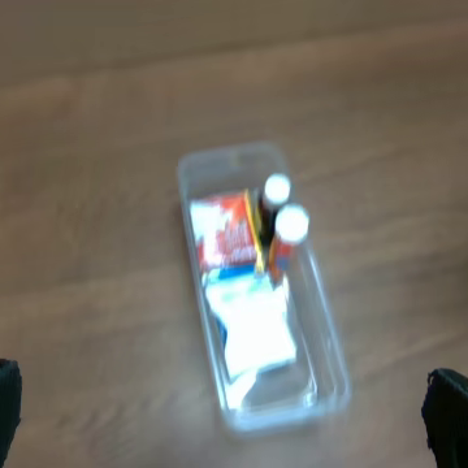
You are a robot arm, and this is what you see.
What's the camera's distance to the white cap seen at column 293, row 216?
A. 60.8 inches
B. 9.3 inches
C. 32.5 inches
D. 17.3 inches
D.
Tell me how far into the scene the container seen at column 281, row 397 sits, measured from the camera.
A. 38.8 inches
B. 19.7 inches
B.
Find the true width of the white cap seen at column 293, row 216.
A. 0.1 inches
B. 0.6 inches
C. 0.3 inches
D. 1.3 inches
D.
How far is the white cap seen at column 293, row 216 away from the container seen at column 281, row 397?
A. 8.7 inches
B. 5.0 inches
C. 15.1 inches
A.
